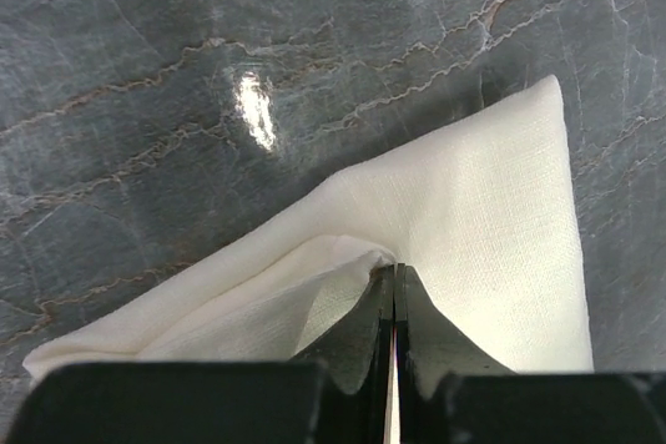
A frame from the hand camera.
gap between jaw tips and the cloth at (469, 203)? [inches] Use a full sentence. The distance from the fingertips to the cloth at (469, 203) is 1.3 inches.
